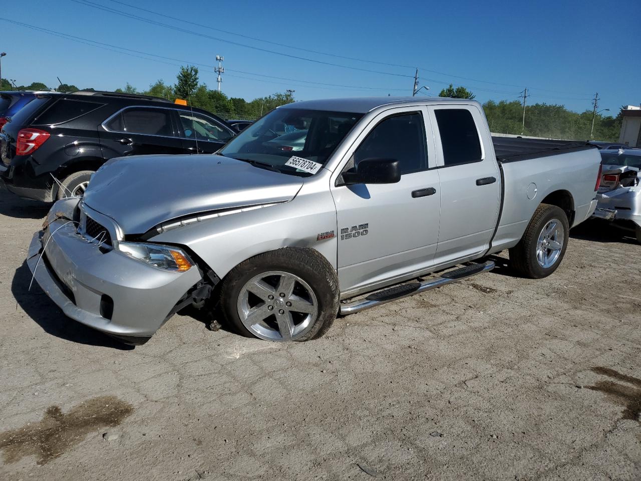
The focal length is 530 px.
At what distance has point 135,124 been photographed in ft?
24.5

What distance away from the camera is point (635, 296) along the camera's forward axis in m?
5.56

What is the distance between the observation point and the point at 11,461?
2.53m

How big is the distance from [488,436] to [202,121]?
6.60 m

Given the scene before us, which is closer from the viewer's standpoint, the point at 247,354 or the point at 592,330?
the point at 247,354

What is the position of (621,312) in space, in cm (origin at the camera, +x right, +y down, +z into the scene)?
(286, 68, 506)

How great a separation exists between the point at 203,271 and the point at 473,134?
2.92 m

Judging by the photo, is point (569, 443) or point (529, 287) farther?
point (529, 287)

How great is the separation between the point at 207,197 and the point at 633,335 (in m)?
3.71

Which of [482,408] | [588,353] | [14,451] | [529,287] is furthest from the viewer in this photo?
[529,287]

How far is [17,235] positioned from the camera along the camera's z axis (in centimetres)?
640

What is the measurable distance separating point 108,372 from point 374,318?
2.16m

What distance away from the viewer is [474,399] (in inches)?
132

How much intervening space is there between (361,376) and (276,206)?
1.29 meters

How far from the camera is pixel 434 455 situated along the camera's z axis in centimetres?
279

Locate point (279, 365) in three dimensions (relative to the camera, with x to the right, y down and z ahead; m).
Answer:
(-0.28, 0.85, 3.61)

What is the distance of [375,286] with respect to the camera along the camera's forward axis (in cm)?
436

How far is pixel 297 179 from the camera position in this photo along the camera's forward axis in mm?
3865

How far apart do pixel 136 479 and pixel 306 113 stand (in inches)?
129

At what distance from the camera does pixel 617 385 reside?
11.9 ft

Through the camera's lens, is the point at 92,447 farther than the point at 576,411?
No

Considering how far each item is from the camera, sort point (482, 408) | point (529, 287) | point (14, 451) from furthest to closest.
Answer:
1. point (529, 287)
2. point (482, 408)
3. point (14, 451)

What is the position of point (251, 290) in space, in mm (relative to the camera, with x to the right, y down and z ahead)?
(-473, 340, 3633)
